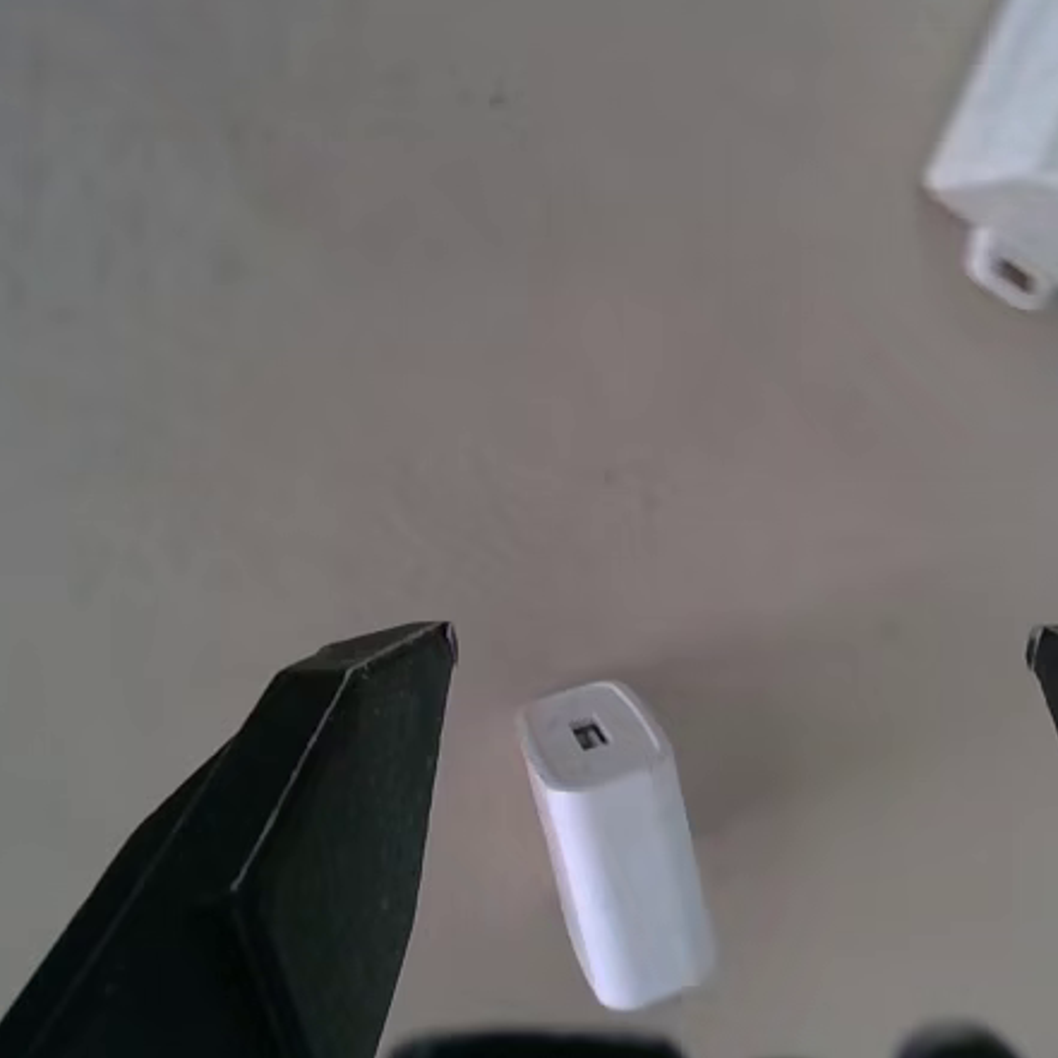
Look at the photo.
Estimate the actual length of the white charger. about 6.1 centimeters
Width across the white charger, please. about 2.5 centimeters
